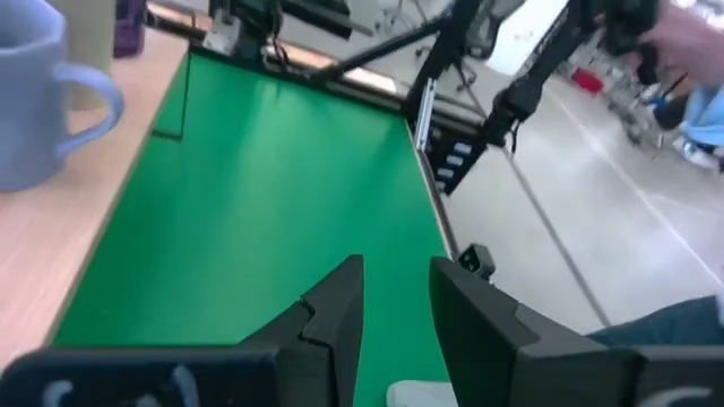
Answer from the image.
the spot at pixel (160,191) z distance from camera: 0.45 m
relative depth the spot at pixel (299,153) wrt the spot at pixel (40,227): 0.37 m
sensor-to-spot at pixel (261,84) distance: 0.70 m
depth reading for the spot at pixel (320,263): 0.48 m
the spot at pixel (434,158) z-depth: 0.94 m
